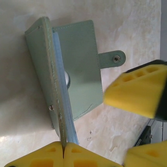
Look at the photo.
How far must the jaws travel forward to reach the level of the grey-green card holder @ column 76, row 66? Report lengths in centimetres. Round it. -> Still 10 centimetres.
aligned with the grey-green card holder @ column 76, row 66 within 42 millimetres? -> yes
